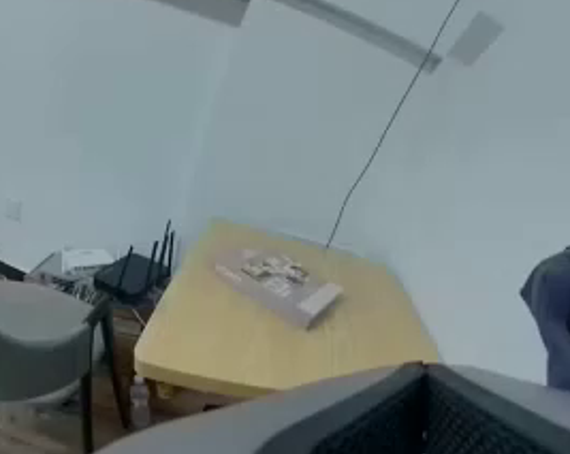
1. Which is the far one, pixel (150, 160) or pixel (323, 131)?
pixel (150, 160)
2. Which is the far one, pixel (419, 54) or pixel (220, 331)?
pixel (419, 54)
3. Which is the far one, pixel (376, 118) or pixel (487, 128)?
pixel (376, 118)
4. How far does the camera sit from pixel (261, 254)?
84.5cm
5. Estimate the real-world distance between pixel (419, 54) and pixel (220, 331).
103.8cm
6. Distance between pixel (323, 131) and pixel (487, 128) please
56.4cm
